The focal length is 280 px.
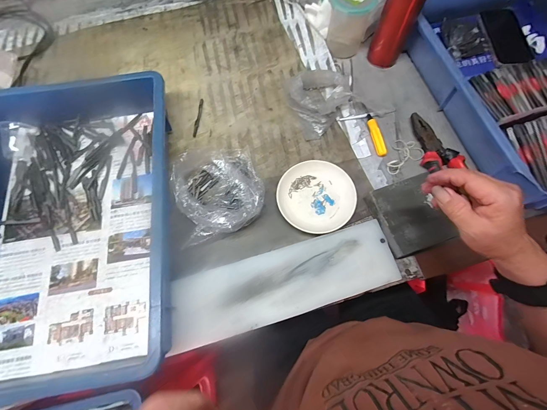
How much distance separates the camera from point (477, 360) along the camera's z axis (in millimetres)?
254

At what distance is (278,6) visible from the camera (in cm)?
62.0

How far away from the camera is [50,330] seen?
14.92 inches

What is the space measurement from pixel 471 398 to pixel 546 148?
15.78 inches

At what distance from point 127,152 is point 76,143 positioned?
90 millimetres

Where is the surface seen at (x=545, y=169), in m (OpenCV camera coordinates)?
(0.403, -0.053, 0.420)

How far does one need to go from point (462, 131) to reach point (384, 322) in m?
0.34

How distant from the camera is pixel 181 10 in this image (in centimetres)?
61.5

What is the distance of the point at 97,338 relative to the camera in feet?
1.22

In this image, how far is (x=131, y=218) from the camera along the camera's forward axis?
17.15 inches

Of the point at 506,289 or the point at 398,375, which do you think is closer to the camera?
the point at 398,375

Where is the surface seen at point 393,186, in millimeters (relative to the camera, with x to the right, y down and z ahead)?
(183, -28, 433)

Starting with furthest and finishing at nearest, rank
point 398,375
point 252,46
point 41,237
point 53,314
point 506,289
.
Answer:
point 252,46
point 41,237
point 53,314
point 506,289
point 398,375

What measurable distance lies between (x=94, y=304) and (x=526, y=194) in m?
0.63

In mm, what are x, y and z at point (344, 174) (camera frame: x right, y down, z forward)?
(112, -49, 449)

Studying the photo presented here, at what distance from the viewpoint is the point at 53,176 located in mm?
462

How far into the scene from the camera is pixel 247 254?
42.5cm

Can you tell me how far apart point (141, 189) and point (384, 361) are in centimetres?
40.8

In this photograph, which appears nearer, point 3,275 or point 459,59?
point 3,275

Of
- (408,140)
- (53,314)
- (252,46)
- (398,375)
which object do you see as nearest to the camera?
(398,375)

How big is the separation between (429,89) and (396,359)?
47.2 centimetres

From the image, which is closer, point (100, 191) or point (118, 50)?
point (100, 191)

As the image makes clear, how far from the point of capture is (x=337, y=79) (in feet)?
1.68
